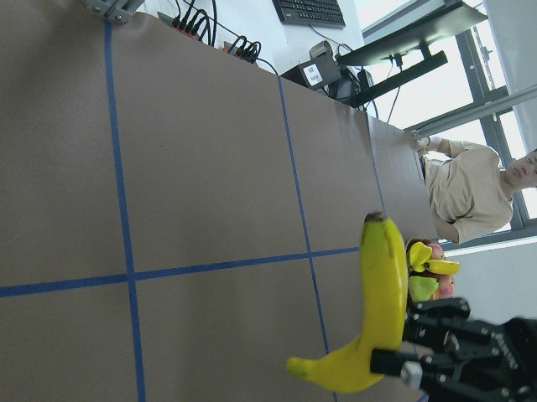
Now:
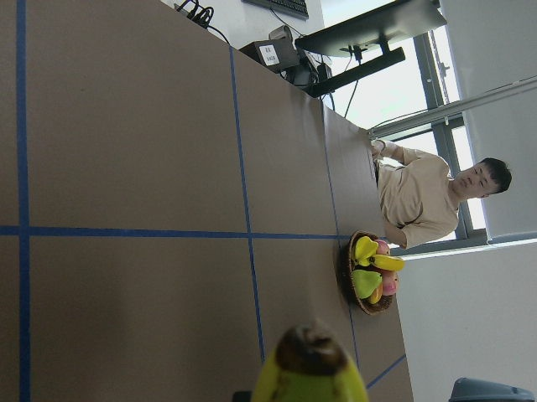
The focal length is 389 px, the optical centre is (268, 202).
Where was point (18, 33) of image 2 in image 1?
[110, 106]
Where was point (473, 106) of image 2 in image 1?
[522, 100]
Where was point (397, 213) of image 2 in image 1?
[447, 209]
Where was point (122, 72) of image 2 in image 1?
[192, 123]
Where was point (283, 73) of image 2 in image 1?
[325, 87]
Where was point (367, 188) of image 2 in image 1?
[416, 191]
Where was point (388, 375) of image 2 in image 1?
hidden
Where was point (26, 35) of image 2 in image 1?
[115, 107]
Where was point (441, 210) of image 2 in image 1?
[494, 202]
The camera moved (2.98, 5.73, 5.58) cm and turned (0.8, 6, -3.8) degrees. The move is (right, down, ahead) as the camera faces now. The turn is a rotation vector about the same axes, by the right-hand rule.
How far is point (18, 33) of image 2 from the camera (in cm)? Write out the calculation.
Same point in image 1: (110, 106)
Lens distortion: small
Without the rotation = (110, 106) rotated by (-0.8, -6, 3.8) degrees = (68, 95)
Parallax in y = 95 - 33 = 62 px
Pixels from centre = 95 - 202 = -107 px
Depth = (focal length * move down - pixels from centre * move ahead) / parallax = (389 * 5.73 - (-107) * 5.58) / 62 = (2228.97 - (-597.06)) / 62 = 2826.03 / 62 = 45.6 cm
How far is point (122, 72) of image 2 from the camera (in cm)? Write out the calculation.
Same point in image 1: (192, 123)
Lens distortion: small
Without the rotation = (192, 123) rotated by (-0.8, -6, 3.8) degrees = (154, 120)
Parallax in y = 120 - 72 = 48 px
Pixels from centre = 120 - 202 = -82 px
Depth = (focal length * move down - pixels from centre * move ahead) / parallax = (389 * 5.73 - (-82) * 5.58) / 48 = (2228.97 - (-457.56)) / 48 = 2686.53 / 48 = 56.0 cm
